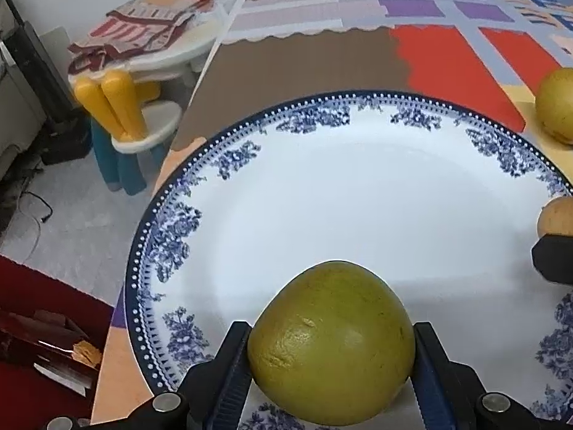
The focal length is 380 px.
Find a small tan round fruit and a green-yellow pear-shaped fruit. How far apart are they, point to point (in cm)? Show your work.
Small tan round fruit: at (568, 218), depth: about 11.8 cm
Green-yellow pear-shaped fruit: at (332, 340), depth: about 8.9 cm
Gap in the image plane: about 9.1 cm
Depth gap = 11.8 - 8.9 = 2.9 cm
Straight-line distance = sqrt(gap in the image plane^2 + depth gap^2) = sqrt(9.1^2 + 2.9^2) = 9.6 cm
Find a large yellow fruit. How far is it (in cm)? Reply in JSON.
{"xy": [571, 103], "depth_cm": 18.0}
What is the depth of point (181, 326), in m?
0.137
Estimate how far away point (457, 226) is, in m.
0.168
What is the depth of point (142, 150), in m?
1.059
